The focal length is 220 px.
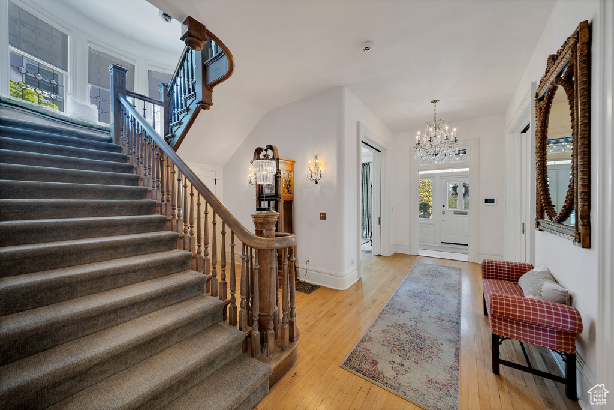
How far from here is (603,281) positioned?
1211 millimetres

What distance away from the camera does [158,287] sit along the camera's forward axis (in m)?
1.60

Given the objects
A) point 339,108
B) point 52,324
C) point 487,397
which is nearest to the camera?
point 52,324

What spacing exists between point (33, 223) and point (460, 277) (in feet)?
16.9

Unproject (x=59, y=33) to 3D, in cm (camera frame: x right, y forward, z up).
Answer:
(-402, 357, 279)

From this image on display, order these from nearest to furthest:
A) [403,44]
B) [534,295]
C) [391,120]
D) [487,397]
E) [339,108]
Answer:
[487,397] → [534,295] → [403,44] → [339,108] → [391,120]

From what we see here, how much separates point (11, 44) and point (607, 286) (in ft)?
22.1

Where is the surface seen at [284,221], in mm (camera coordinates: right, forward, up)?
(-389, 3801, -290)

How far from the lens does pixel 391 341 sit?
6.92 ft

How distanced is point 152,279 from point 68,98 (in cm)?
402

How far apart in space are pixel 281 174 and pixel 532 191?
3111 millimetres

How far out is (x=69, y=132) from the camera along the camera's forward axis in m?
2.81

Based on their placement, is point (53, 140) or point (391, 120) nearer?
point (53, 140)

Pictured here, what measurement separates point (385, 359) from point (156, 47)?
6404 mm

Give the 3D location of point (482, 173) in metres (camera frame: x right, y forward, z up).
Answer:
(3.58, 4.48, 0.65)

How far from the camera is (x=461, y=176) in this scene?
628 cm

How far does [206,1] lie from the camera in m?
1.89

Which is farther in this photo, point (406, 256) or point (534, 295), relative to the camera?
point (406, 256)

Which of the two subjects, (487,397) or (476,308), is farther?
(476,308)

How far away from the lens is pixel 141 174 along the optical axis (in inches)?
108

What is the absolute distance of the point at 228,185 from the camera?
4988 mm

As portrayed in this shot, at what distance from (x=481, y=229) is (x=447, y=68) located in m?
3.32

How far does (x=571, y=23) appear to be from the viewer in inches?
64.0
